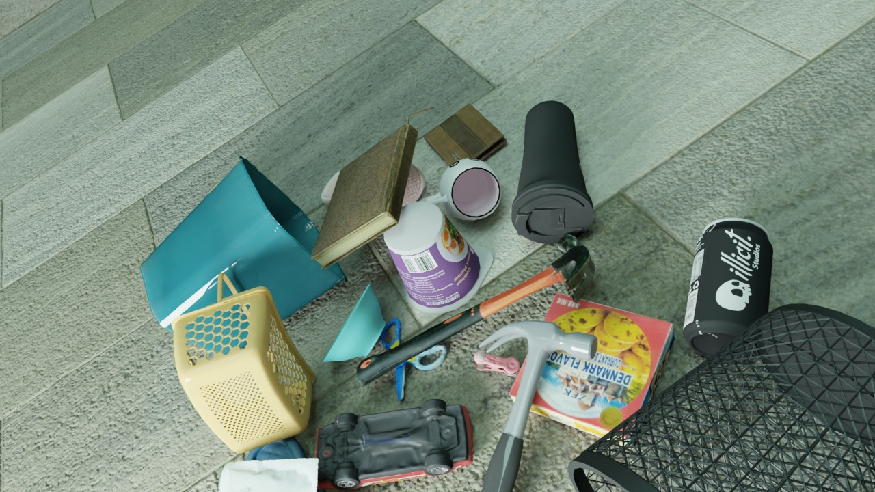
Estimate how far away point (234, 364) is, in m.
0.733
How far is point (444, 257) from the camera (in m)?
0.785
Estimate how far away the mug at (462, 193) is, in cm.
90.9
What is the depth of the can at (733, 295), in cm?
69.4
